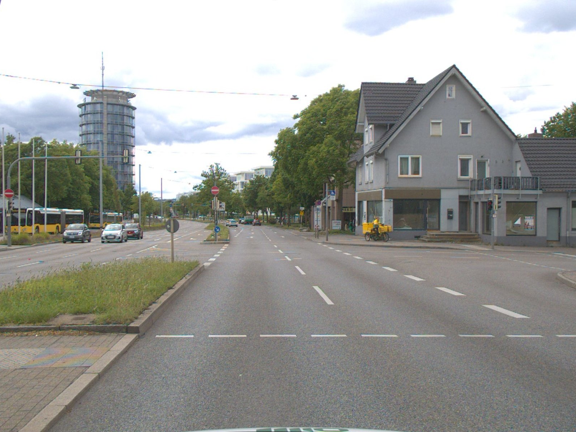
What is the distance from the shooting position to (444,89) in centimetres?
4227

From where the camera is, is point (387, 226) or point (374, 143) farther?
point (374, 143)

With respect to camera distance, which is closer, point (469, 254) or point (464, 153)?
point (469, 254)

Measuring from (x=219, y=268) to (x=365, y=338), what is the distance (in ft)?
36.4

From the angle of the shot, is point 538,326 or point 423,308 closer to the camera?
point 538,326

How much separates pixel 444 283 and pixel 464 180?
29235 mm

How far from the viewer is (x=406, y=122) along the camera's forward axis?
41616 millimetres

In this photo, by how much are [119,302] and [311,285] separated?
6.12 m

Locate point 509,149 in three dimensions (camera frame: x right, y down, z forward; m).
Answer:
(16.10, -4.58, 42.69)

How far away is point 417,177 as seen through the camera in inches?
1666

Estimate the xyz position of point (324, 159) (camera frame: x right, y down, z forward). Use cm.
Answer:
(353, -523, 5676)

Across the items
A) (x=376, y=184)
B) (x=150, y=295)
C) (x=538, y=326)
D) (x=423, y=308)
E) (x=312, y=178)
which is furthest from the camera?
(x=312, y=178)

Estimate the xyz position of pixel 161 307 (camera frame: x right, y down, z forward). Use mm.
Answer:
(-2062, 1428, 9428)

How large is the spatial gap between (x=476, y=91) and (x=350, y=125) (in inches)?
670

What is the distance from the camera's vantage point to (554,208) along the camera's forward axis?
128 ft

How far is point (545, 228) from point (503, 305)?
99.6 ft

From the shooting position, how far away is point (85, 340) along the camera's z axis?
23.8 ft

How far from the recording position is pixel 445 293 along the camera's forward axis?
12934mm

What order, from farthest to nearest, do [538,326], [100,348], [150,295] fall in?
[150,295] → [538,326] → [100,348]

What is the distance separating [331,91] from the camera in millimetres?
63331

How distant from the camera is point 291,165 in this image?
59974 millimetres

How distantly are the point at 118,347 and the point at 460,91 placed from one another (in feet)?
130

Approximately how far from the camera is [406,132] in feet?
138
